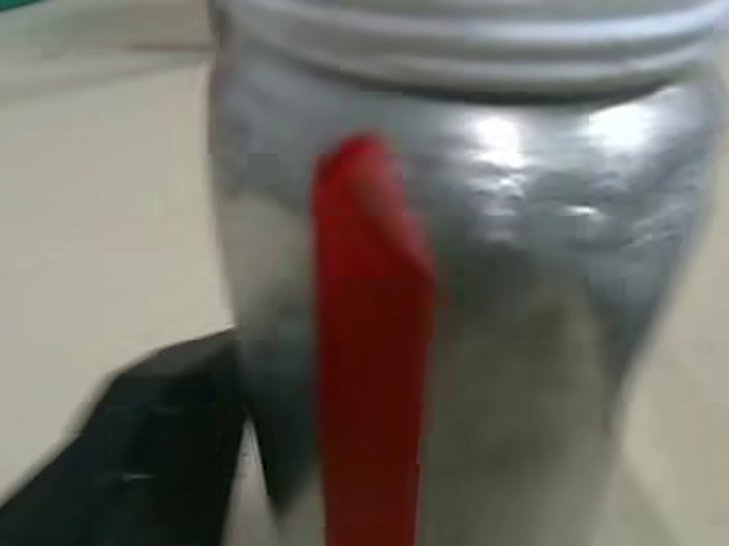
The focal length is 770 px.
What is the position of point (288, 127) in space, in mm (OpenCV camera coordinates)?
(-6, -12, 64)

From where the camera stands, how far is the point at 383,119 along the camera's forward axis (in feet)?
0.197

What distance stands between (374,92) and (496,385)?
26mm

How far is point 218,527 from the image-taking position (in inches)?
3.11

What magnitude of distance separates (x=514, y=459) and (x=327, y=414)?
0.058 ft

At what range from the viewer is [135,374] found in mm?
77

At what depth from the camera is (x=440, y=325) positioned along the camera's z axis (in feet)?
0.202

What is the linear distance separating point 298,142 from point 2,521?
1.52 inches

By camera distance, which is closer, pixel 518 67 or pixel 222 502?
pixel 518 67

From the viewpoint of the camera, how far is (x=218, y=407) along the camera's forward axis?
0.265 feet

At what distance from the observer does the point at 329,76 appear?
0.205 ft

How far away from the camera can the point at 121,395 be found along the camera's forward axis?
0.073 metres

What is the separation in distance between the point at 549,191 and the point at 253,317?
30mm

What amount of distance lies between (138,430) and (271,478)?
0.021 metres

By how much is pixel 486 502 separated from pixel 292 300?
2.7 cm

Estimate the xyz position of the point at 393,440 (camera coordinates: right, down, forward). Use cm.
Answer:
(0.3, 1.5, 6.7)

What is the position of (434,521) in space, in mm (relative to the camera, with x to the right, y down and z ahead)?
(7, 24, 72)

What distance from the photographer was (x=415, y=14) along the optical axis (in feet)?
0.185

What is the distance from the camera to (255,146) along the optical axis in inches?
2.60
